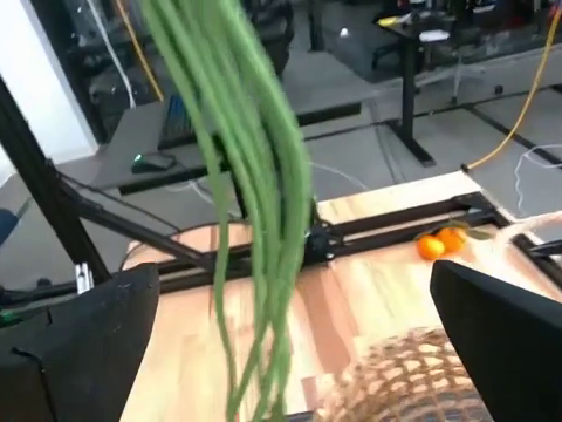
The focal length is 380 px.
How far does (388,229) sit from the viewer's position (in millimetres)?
736

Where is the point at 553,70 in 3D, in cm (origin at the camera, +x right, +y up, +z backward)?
(222.0, 114.3, -317.1)

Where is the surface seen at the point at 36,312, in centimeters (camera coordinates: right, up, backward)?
(-47.6, -19.7, -71.6)

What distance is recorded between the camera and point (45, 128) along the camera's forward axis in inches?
120.89

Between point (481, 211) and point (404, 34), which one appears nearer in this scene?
point (481, 211)

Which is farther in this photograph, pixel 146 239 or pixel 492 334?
pixel 146 239

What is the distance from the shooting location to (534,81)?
10.208ft

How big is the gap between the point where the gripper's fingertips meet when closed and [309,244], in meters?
0.581

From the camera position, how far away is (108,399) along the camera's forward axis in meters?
0.077

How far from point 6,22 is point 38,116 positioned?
69.1 centimetres

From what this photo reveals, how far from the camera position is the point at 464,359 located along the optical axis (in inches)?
3.70

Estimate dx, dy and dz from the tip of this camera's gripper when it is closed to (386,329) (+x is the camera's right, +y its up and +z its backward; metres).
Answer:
(0.150, -0.157, -0.456)

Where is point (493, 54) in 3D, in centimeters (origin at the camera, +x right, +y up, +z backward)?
(183.1, 135.0, -333.5)

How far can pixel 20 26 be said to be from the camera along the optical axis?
9.216 ft

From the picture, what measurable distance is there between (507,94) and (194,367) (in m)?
3.306

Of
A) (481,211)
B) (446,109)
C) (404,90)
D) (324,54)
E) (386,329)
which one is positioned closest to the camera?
(386,329)

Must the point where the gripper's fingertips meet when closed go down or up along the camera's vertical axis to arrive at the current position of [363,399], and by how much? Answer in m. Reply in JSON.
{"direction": "down", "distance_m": 0.167}

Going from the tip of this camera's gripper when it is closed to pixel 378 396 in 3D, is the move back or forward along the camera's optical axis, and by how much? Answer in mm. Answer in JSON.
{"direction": "forward", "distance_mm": 279}

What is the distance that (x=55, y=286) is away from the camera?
74.8cm

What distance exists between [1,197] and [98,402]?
12.053ft

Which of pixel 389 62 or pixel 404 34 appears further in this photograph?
pixel 389 62

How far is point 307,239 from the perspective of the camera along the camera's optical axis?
2.262 ft

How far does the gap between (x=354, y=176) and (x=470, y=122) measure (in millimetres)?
1027

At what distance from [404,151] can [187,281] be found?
2210 mm

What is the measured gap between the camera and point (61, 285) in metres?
0.747

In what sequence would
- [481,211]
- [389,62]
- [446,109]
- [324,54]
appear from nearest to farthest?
[481,211], [324,54], [446,109], [389,62]

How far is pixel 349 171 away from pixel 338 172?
69mm
